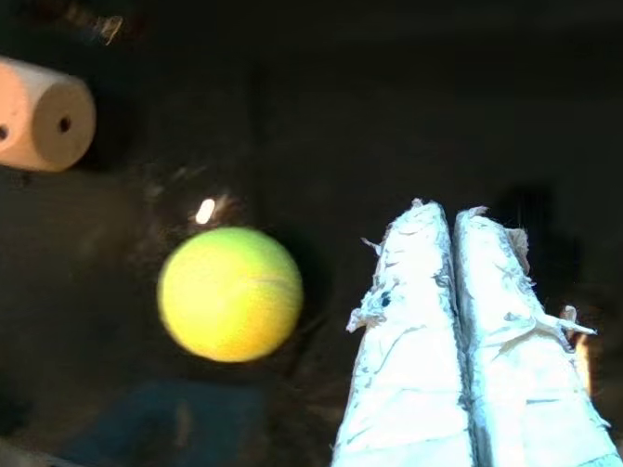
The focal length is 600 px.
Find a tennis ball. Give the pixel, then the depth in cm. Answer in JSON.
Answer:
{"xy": [231, 294], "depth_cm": 27.4}

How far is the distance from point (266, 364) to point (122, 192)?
0.131 meters

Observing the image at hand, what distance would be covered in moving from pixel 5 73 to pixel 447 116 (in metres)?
0.220

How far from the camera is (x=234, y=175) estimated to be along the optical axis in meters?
0.344

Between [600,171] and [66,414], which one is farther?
[66,414]

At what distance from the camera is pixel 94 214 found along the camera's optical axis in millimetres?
377

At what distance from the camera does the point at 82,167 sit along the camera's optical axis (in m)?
0.378

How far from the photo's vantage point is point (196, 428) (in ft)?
1.171

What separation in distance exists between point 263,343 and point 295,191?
0.294 ft

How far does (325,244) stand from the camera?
326 mm

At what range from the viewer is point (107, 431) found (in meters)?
0.378

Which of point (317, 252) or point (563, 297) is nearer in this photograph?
point (563, 297)

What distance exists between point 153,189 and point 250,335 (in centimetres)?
12.7

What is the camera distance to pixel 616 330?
273mm

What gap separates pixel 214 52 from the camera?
1.136 feet

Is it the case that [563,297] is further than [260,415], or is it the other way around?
[260,415]

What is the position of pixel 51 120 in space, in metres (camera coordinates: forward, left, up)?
(0.331, 0.130, 0.057)

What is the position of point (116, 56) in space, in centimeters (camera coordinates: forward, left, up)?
(36.8, 10.9, 10.0)
